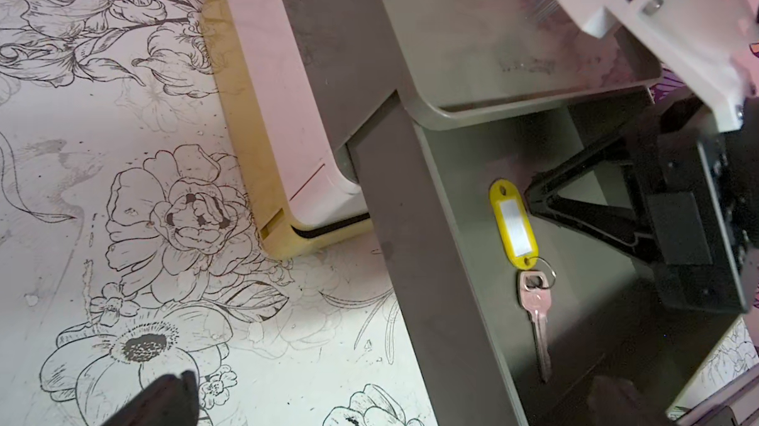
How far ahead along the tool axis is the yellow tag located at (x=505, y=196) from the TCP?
14.2cm.

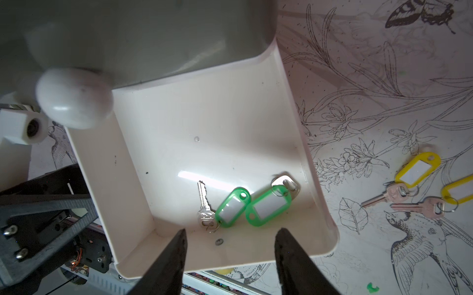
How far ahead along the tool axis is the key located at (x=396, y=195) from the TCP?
9.8cm.

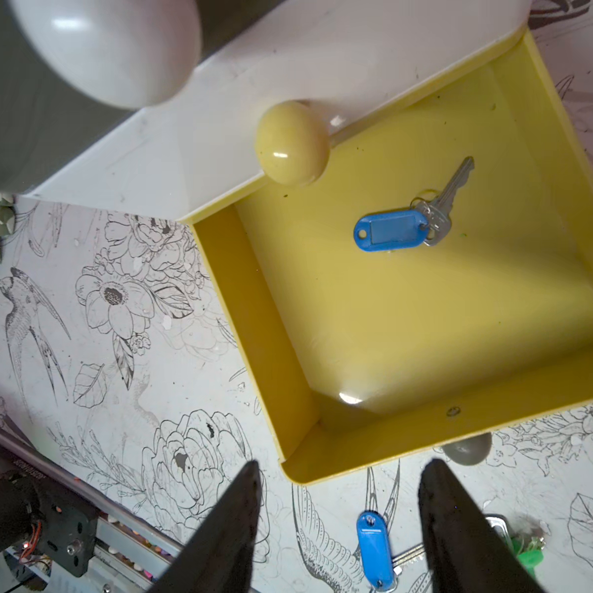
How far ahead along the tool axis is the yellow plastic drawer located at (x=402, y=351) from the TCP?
12.3cm.

